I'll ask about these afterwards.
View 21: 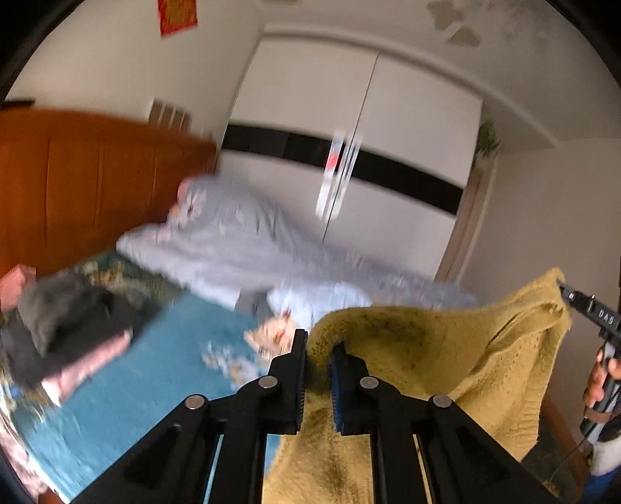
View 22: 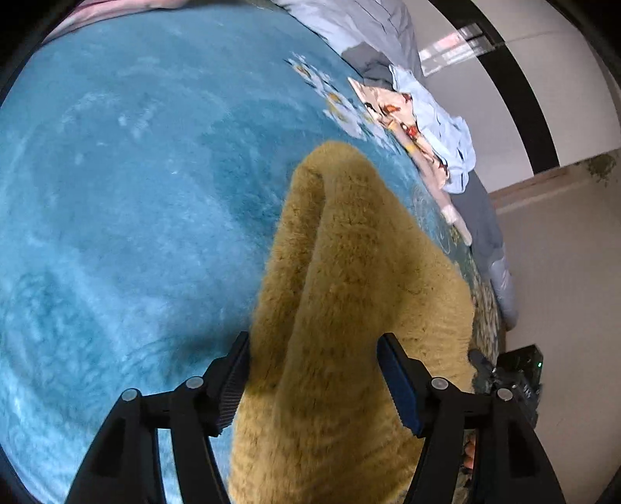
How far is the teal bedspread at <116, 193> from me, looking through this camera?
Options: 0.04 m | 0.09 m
0.09 m
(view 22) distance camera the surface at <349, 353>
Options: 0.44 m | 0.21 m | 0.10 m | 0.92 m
0.10 m
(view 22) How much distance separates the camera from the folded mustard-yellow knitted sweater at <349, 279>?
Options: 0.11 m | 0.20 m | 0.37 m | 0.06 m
0.11 m
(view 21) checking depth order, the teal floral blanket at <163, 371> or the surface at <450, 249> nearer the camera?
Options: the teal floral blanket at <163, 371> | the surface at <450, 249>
the teal floral blanket at <163, 371>
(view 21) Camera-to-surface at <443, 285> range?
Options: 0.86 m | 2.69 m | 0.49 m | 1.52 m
1.52 m
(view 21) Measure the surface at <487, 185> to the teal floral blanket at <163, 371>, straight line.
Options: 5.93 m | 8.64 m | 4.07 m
4.07 m
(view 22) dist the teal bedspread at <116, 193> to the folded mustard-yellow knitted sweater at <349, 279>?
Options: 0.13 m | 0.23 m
0.13 m
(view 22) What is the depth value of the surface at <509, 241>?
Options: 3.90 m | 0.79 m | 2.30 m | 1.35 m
2.30 m
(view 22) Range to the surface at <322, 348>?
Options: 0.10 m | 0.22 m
0.10 m
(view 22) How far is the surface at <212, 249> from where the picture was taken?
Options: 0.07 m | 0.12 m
0.12 m
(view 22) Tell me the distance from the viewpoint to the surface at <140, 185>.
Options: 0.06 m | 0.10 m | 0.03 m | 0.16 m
0.10 m
